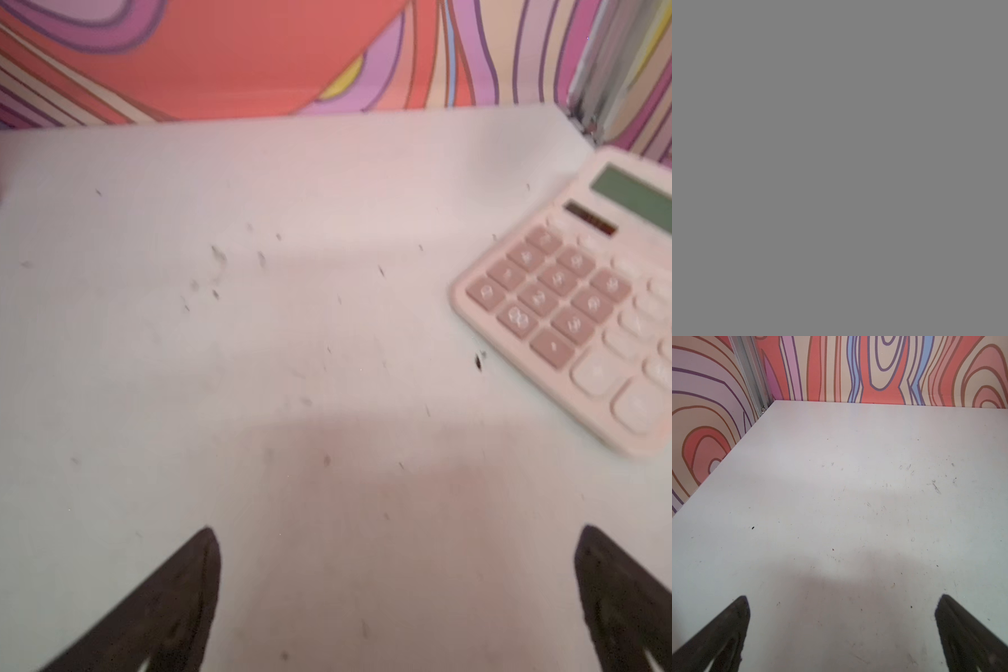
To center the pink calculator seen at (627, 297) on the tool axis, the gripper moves 128 millimeters right and 14 millimeters up.
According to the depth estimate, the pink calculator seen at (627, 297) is 200 millimeters from the camera.
